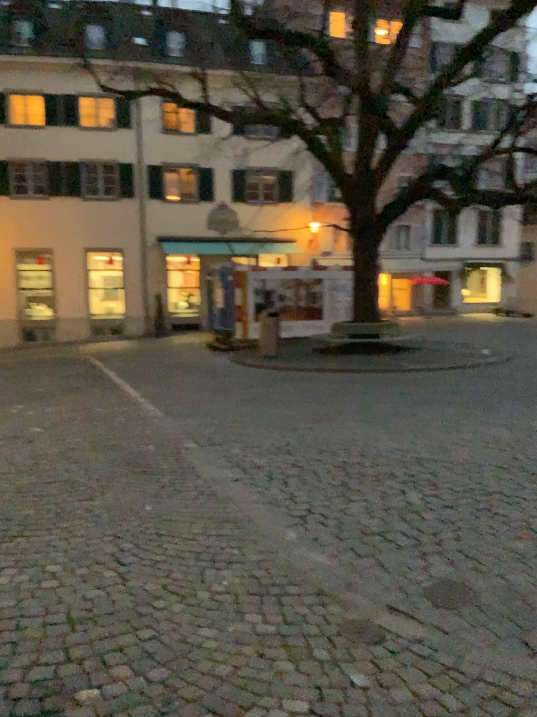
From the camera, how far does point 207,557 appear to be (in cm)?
354

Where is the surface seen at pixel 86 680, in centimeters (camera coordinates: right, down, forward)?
(-70, 128, 231)

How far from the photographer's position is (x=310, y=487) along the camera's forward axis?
15.8ft

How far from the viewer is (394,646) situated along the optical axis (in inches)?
106

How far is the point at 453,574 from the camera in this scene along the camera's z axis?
3.33 metres

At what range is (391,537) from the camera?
3.83 metres

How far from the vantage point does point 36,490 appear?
183 inches

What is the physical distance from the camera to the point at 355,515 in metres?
4.22

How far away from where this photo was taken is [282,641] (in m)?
2.68

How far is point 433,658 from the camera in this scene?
2.61 meters

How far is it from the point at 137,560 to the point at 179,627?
794 mm

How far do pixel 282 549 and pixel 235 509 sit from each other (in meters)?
0.74

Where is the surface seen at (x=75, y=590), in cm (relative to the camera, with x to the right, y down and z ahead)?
(-98, 123, 305)

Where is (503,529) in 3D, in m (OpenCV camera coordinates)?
(1.54, 1.16, 3.88)
